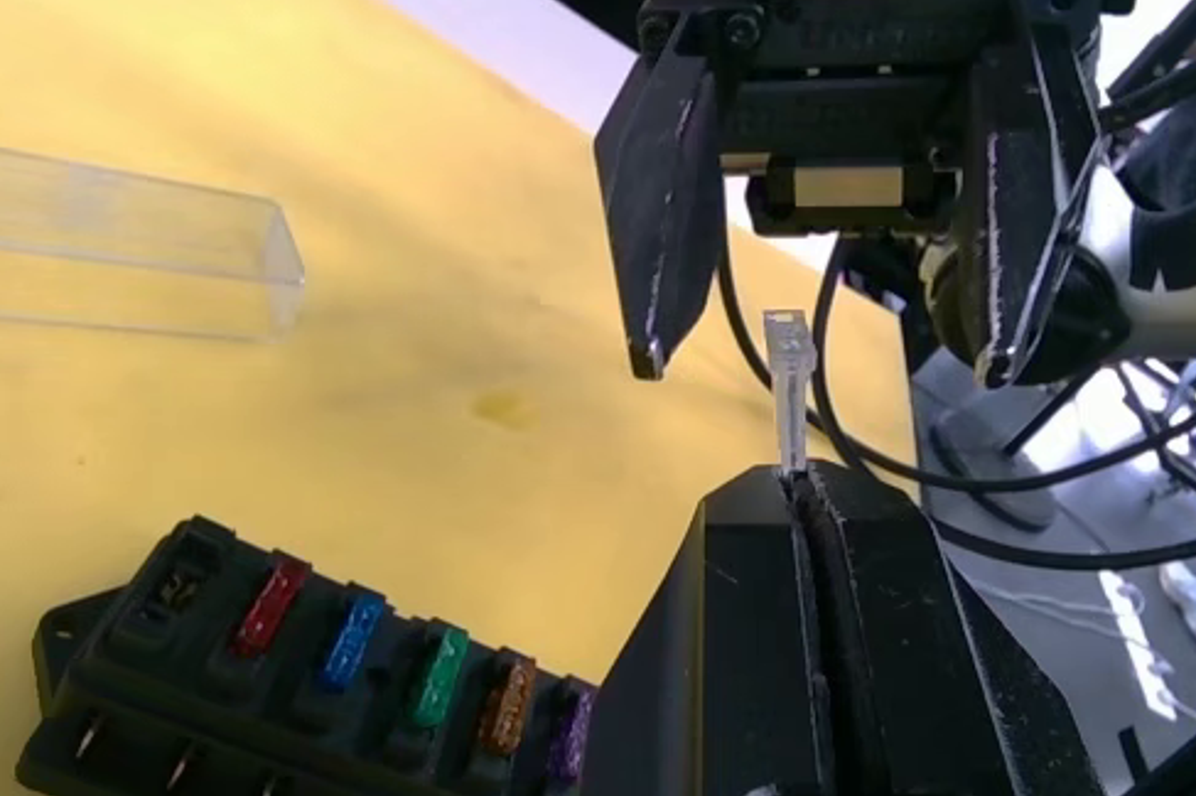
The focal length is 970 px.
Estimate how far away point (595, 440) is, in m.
0.314
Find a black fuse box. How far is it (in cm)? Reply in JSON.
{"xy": [241, 703], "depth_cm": 16.2}
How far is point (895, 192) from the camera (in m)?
0.172
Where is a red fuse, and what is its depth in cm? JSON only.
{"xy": [251, 637], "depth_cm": 16.5}
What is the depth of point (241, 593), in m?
0.175
